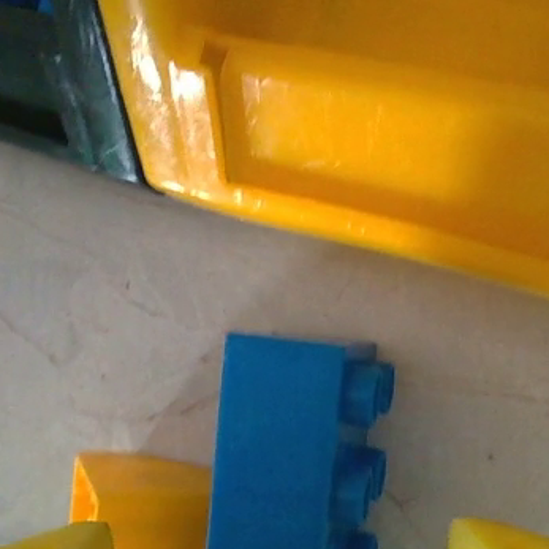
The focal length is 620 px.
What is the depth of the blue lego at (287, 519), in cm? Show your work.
Actual size: about 2.4 cm
Edges: (211, 513), (361, 526)
Size in pixels = sqrt((361 - 211)^2 + (526 - 513)^2) = 151 px
Distance = focal length * actual size / size in pixels = 620 * 2.4 / 151 = 9.9 cm
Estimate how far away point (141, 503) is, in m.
0.111
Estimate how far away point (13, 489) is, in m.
0.150
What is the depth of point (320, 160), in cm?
8.4
